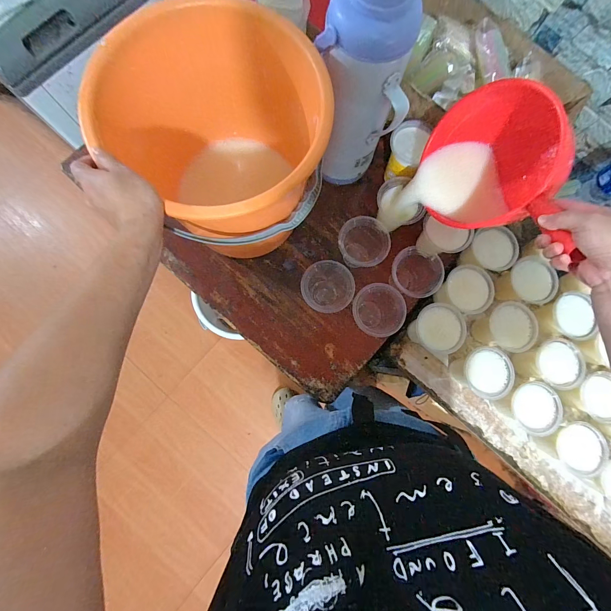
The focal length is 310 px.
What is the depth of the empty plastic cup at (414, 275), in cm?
59.8
